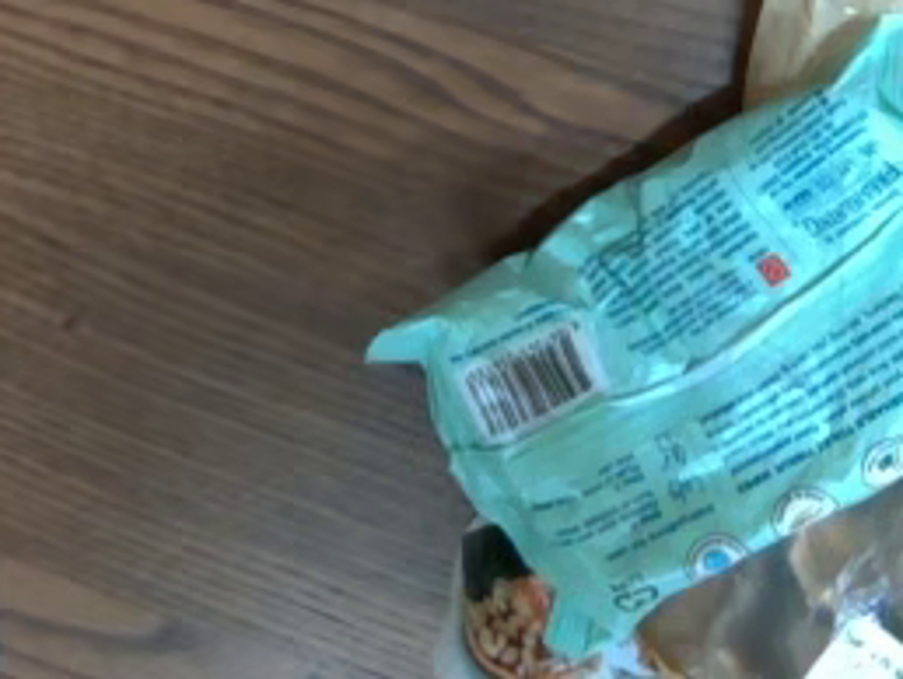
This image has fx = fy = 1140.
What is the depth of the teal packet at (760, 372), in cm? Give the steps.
Real size: about 7.4 cm
Edges: (637, 175), (843, 504)
Size in the image = sqrt((843 - 637)^2 + (504 - 175)^2) = 388 px
Depth = focal length * real size / size in the image = 1140 * 7.4 / 388 = 21.7 cm
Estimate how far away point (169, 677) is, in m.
0.290
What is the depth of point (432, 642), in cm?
28.0
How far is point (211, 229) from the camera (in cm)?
27.1
